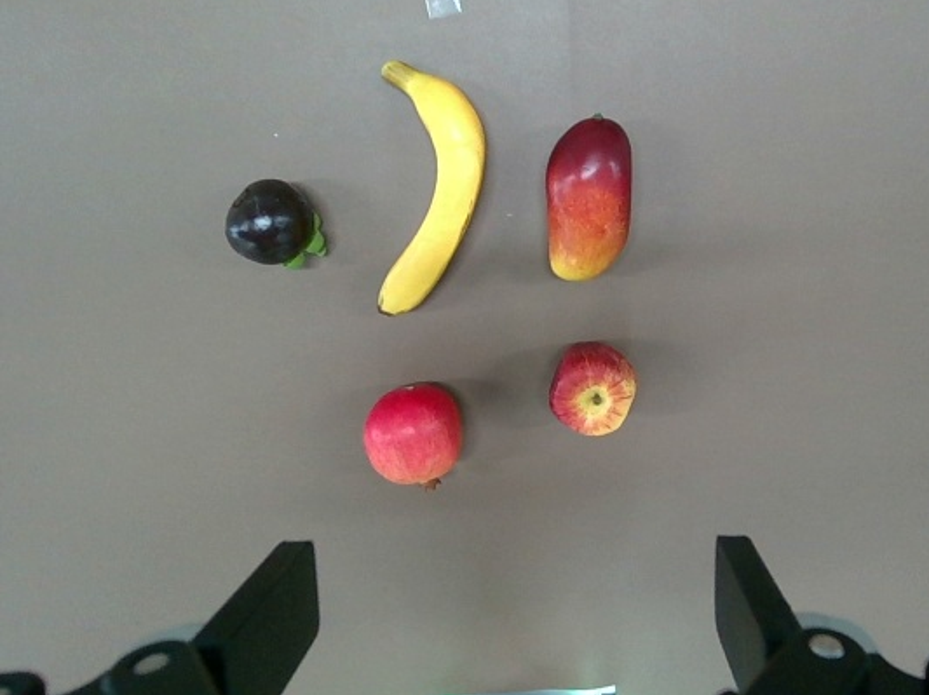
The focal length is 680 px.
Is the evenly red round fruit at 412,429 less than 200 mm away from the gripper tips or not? No.
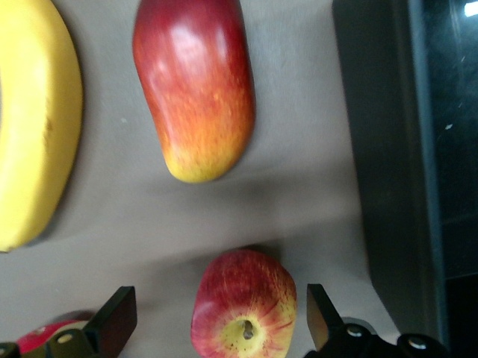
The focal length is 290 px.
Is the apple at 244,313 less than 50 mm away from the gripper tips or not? Yes.
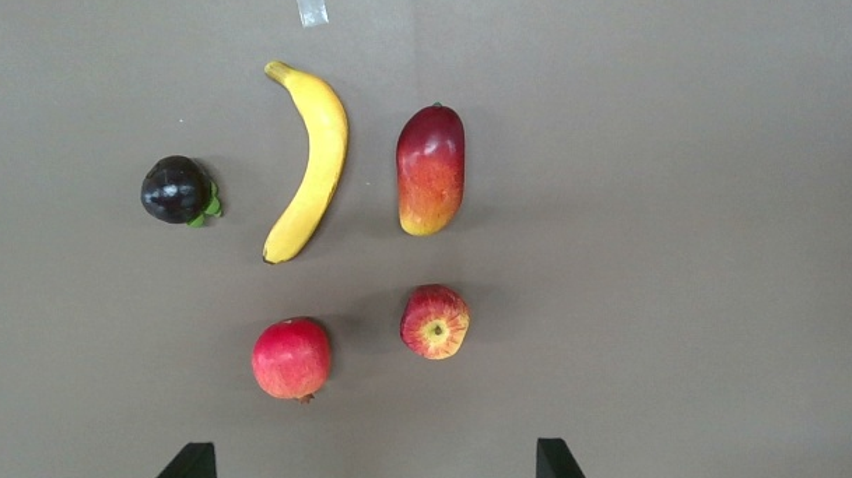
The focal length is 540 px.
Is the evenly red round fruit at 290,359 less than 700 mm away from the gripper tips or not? Yes.
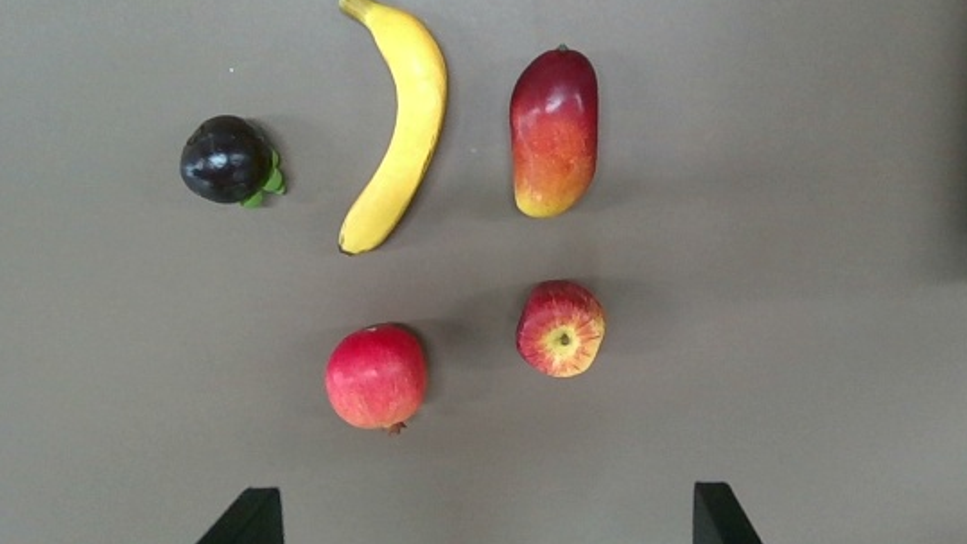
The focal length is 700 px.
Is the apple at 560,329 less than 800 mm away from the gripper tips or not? Yes.
